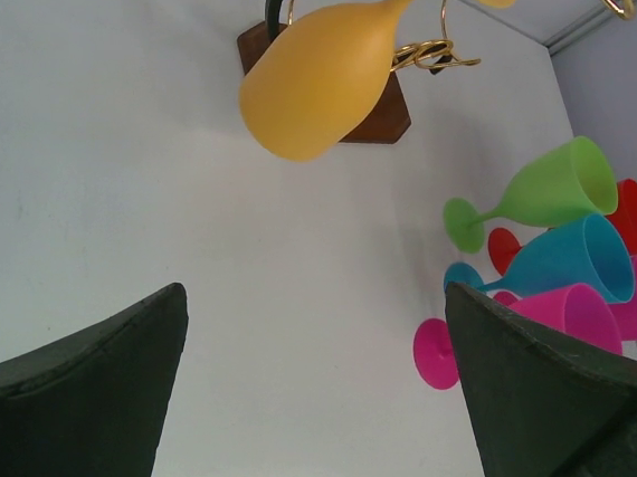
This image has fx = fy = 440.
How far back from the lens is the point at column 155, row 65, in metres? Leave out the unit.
0.39
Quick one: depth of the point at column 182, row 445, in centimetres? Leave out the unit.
31
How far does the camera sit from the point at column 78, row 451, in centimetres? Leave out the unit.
8
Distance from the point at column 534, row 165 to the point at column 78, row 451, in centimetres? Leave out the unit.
47
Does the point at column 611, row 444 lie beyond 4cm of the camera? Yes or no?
yes
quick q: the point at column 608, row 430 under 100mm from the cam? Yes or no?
yes
